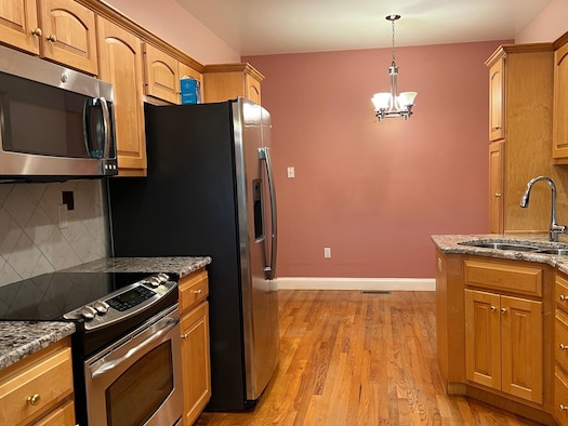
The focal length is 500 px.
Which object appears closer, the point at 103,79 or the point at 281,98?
the point at 103,79

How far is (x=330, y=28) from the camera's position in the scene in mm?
4637

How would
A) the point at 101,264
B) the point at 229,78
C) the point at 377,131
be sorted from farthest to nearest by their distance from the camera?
the point at 377,131, the point at 229,78, the point at 101,264

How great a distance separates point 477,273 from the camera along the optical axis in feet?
8.85

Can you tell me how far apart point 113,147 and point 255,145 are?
905mm

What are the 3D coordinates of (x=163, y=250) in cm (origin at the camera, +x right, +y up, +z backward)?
(-66, -21, -279)

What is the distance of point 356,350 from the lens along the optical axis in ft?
12.2

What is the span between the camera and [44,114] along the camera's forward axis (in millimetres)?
1793

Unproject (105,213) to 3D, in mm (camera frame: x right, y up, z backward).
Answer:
(-998, -3, -2860)

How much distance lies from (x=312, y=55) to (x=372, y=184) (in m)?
1.56

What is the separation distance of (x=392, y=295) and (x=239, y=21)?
3102 millimetres

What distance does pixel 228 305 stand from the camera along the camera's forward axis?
9.03ft

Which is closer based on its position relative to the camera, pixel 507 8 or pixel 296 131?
pixel 507 8

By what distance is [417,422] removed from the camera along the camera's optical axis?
260 cm

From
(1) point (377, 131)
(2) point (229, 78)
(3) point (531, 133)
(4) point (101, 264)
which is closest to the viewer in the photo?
(4) point (101, 264)

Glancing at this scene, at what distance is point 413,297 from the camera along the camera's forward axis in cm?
517

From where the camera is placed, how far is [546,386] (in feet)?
7.91

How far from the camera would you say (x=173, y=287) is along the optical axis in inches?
88.1

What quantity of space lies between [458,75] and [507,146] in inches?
84.5

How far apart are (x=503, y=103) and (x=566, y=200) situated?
771mm

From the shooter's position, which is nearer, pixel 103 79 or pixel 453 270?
pixel 103 79

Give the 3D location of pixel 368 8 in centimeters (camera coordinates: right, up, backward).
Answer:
(69, 167, -408)

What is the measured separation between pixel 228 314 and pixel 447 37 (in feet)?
12.3
